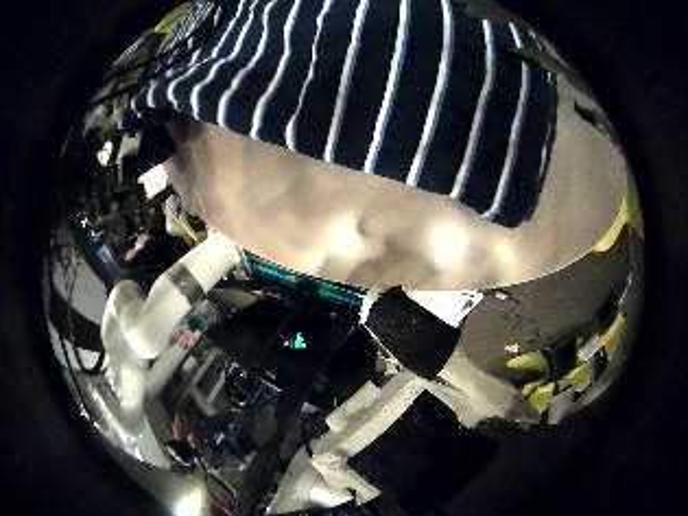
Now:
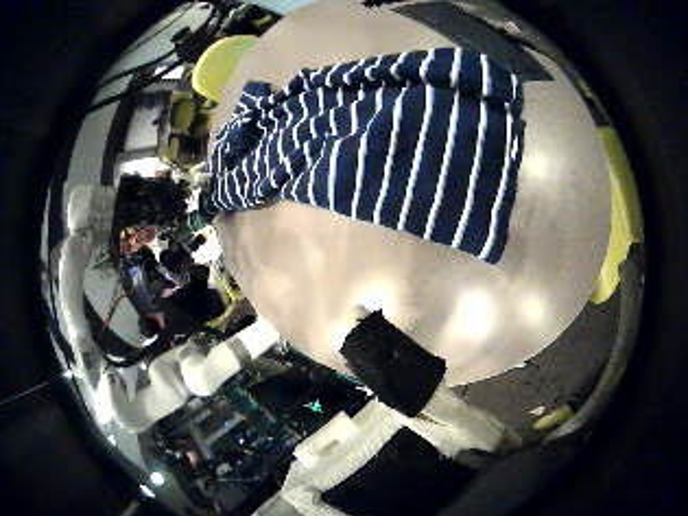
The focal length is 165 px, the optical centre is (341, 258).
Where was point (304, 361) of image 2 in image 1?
[276, 286]
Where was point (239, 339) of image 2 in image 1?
[185, 269]
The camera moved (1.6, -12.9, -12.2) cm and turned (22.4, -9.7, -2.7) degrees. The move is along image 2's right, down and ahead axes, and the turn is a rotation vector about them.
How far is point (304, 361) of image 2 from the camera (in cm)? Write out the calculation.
Same point in image 1: (276, 286)
Lens distortion: too large to triangulate
Depth ≈ 47.6 cm
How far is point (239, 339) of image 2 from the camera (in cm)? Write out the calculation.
Same point in image 1: (185, 269)
Lens distortion: too large to triangulate
Depth ≈ 39.6 cm
